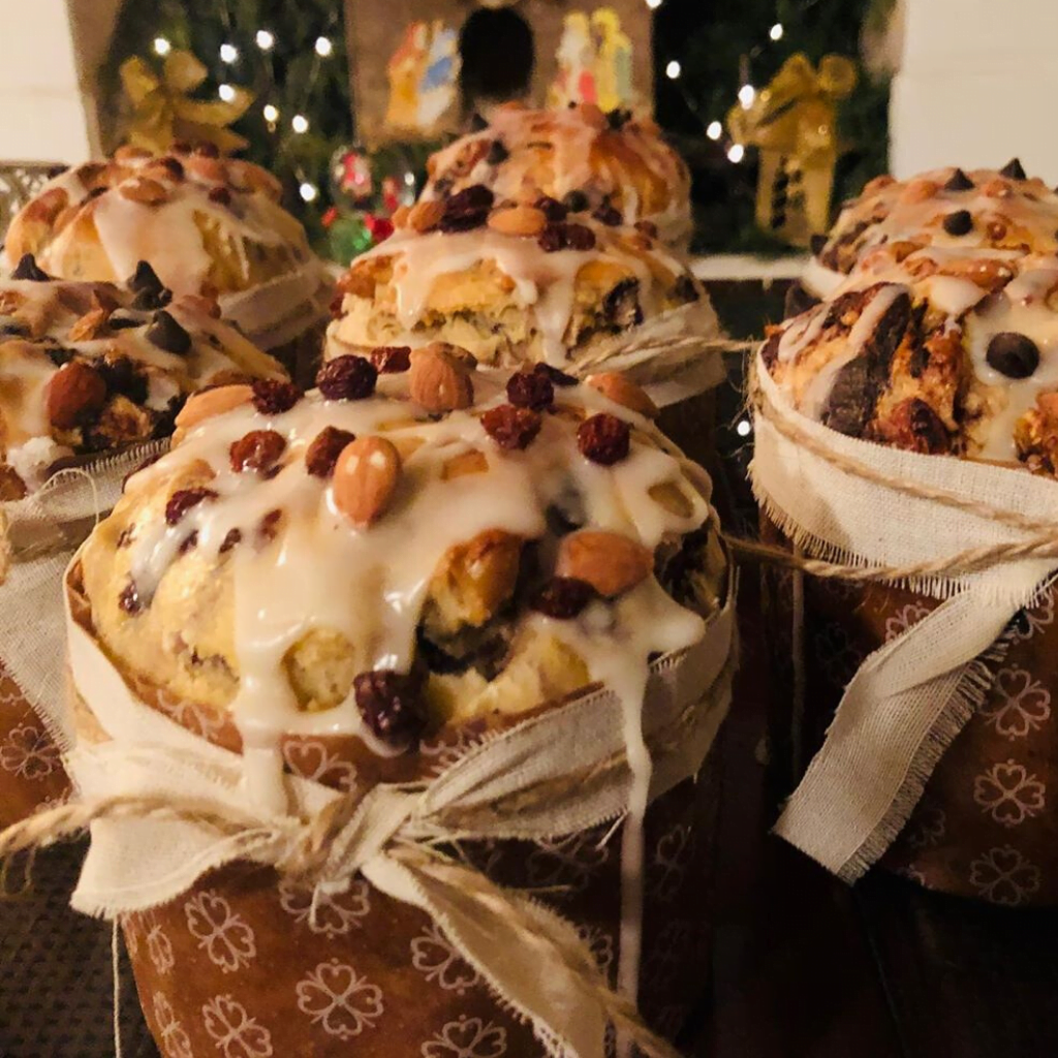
the gold ribbon bow ornament at (795,143)/the whole almond at (604,561) farther from lens = gold ribbon bow ornament
depth order the surface at (80,147) vs the surface at (566,821) - farther = surface at (80,147)
the dried cranberry at (391,706)–the whole almond at (604,561) distance (centimetres) = 6
